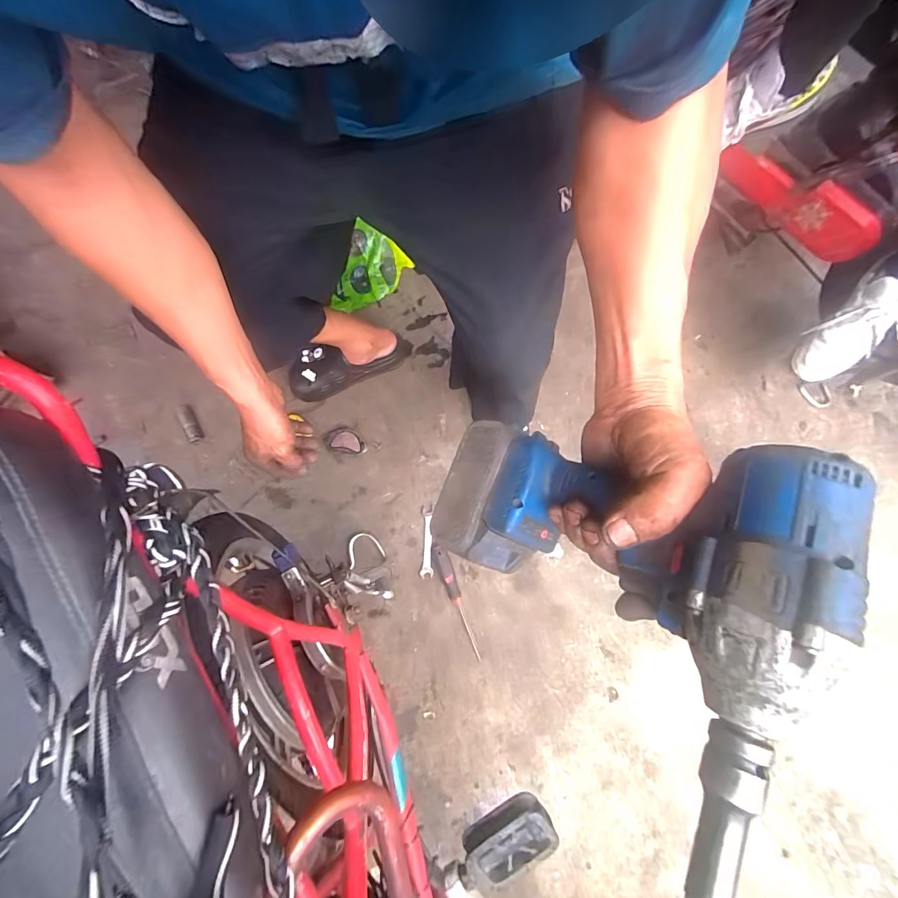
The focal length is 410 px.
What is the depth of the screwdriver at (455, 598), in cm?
79.9
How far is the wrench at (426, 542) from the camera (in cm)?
82.1
